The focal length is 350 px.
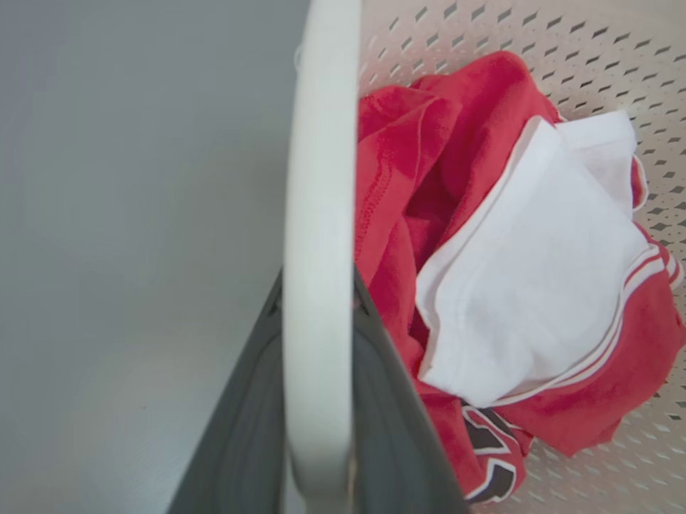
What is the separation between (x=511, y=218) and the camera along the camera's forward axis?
15.0 cm

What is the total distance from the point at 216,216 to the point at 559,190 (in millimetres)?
174

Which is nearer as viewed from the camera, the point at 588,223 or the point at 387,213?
the point at 387,213

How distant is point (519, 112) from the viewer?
0.143 metres

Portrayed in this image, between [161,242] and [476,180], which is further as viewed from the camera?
[161,242]

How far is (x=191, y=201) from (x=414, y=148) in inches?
5.24

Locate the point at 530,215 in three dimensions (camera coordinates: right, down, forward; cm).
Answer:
(8.0, -1.8, 15.5)

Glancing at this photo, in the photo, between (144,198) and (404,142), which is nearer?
(404,142)

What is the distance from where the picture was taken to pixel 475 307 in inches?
6.08

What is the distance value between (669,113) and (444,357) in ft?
0.662

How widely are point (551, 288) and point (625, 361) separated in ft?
0.231

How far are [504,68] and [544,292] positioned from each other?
0.328ft

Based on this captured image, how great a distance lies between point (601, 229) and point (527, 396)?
0.284ft

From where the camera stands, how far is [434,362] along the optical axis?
0.142 meters

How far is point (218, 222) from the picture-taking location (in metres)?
0.201

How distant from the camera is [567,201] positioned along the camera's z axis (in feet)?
0.530

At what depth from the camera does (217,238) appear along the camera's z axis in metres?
0.200

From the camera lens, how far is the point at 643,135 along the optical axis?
8.77 inches

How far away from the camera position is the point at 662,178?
0.765ft

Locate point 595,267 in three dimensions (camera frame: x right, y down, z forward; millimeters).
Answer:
(121, 5, 177)

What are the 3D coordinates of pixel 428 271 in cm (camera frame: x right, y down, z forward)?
(3.4, 0.6, 14.6)
